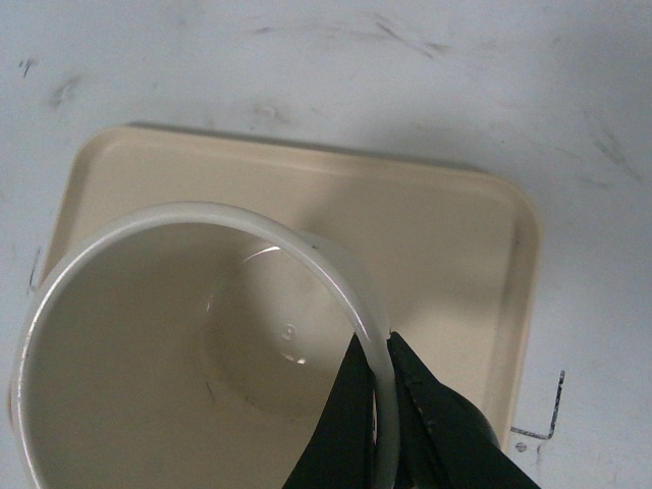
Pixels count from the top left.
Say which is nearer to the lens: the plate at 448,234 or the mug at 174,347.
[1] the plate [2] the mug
2
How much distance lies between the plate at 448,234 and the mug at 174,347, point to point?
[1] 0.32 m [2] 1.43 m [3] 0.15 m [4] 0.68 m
3
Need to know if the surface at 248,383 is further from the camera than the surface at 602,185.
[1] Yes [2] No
2
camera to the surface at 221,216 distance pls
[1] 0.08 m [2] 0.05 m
1
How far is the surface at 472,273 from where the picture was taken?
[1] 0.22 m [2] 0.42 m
1
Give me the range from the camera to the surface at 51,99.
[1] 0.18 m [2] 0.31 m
2
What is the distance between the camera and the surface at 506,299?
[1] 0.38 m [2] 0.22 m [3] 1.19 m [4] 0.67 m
2
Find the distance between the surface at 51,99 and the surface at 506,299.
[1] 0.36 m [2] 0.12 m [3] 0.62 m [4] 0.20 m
1
